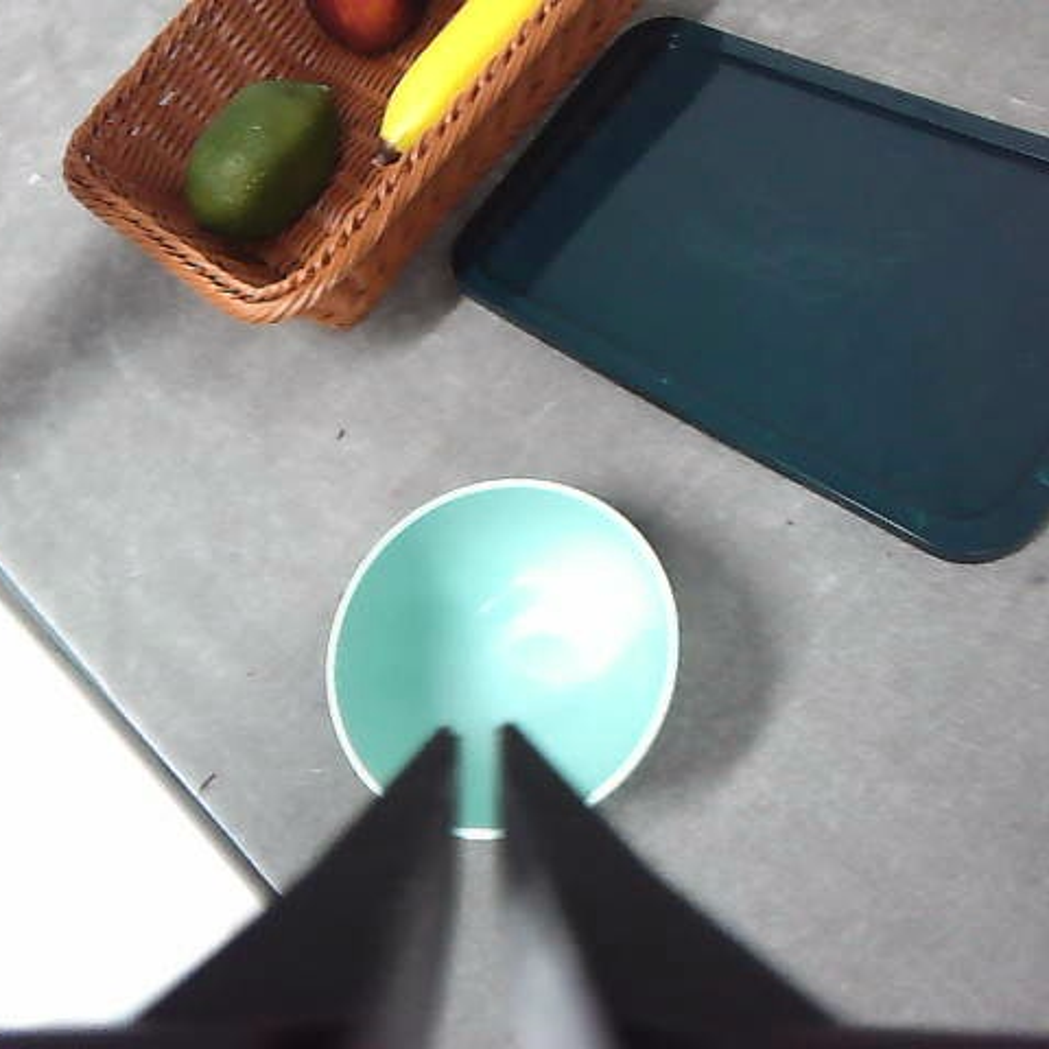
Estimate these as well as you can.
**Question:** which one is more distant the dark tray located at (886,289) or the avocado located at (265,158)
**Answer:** avocado

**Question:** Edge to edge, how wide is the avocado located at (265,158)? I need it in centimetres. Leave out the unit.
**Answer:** 7.1

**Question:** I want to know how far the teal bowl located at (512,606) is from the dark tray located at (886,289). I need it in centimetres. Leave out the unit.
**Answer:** 18.6

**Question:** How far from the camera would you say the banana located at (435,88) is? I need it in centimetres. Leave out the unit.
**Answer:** 42.9

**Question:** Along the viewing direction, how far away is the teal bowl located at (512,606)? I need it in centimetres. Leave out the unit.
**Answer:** 38.2

